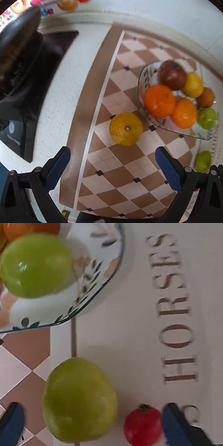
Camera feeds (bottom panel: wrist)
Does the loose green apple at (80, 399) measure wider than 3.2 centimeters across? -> yep
